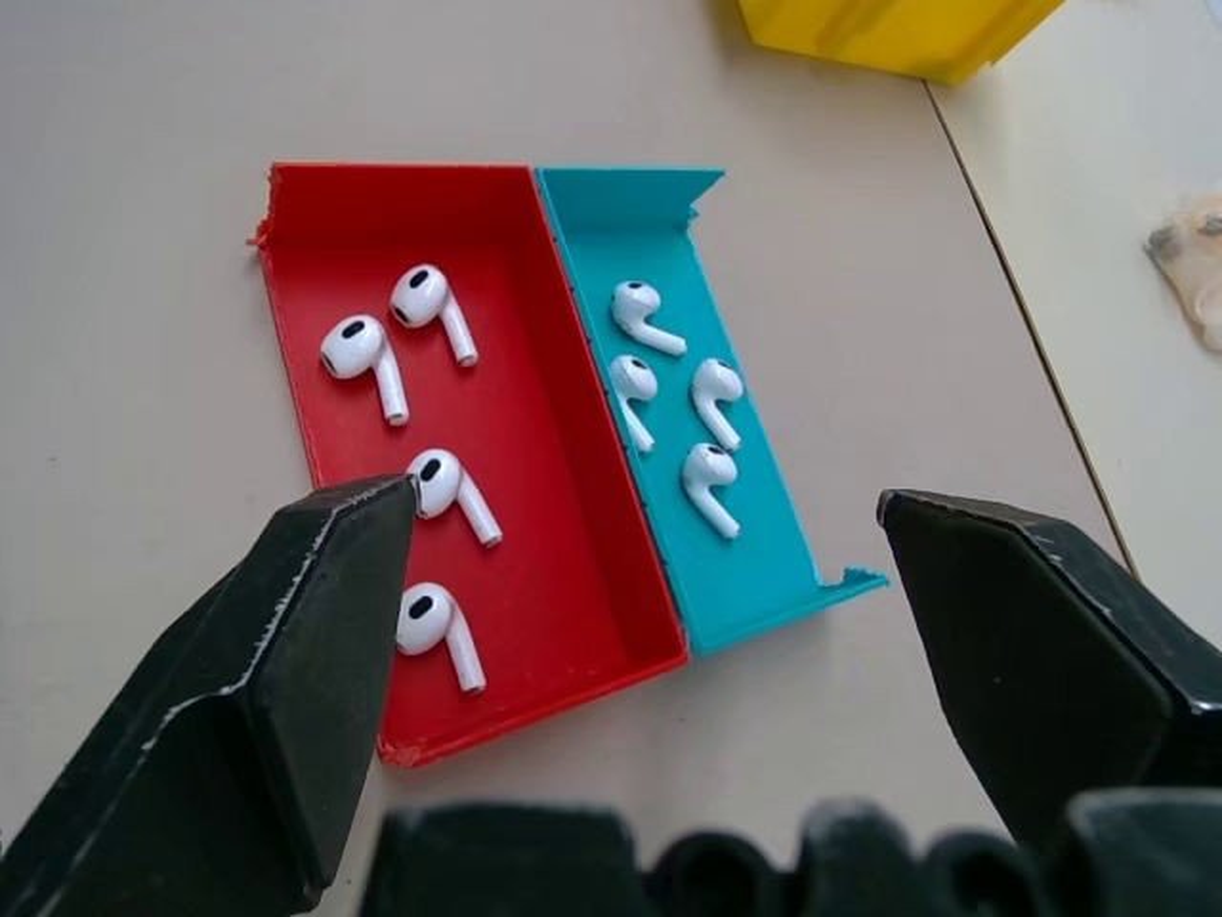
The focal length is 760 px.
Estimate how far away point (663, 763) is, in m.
0.20
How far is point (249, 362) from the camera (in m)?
0.20
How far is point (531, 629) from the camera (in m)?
0.20
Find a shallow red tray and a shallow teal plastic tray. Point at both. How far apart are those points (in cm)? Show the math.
Shallow red tray: pixel (566, 602), depth ≈ 20.9 cm
Shallow teal plastic tray: pixel (621, 220), depth ≈ 25.8 cm
Gap across the image ≈ 12.2 cm
Depth gap = 25.8 − 20.9 = 4.9 cm
Straight-line distance = √(gap across the image² + depth gap²) = √(12.2² + 4.9²) = 13.1 cm
